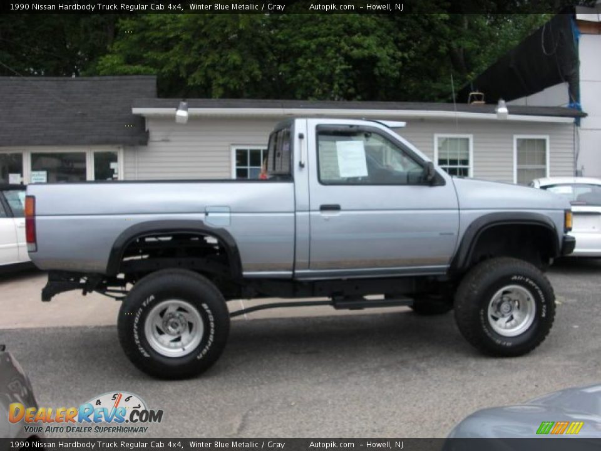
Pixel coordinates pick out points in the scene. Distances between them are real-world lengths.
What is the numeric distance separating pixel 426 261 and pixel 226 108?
7.86m

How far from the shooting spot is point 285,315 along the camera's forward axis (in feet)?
24.6

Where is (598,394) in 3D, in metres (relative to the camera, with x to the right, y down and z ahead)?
(1.32, 0.75, 2.60)

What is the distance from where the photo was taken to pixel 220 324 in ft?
16.3

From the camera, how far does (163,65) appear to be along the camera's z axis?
19734mm

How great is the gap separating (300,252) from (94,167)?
29.2 feet

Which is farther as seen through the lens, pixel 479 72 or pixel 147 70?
pixel 479 72

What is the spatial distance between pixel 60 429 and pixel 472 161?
11327 mm

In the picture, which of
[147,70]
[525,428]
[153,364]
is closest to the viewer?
[525,428]

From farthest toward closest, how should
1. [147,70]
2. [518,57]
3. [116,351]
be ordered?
[147,70], [518,57], [116,351]

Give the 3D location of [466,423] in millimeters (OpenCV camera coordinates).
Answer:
(702, 837, 2492)

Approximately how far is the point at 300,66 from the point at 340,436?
15.8 m

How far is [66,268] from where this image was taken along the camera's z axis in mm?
4984

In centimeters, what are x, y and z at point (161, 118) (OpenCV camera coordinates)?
(-295, -226, 1251)

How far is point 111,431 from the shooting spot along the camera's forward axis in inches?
162

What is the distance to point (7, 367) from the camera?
2828 mm

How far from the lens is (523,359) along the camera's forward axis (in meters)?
5.51

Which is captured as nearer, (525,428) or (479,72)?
(525,428)

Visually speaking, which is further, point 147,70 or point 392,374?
point 147,70

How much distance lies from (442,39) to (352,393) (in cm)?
1902

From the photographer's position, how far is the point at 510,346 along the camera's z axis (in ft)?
17.9

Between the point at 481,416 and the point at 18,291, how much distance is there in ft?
26.2

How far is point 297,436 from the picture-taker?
156 inches
